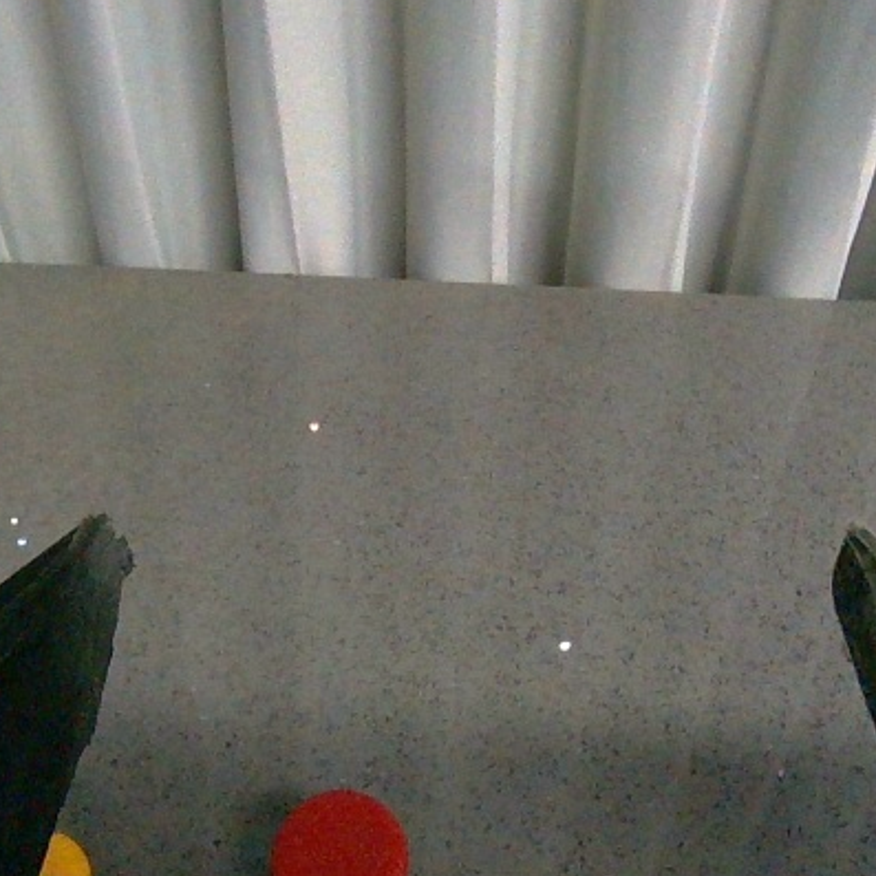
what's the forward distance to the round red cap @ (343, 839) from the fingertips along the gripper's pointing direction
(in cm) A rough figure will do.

7 centimeters

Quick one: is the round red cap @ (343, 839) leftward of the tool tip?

Yep

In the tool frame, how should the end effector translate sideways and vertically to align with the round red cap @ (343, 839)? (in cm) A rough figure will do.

2 centimeters left, then 16 centimeters down

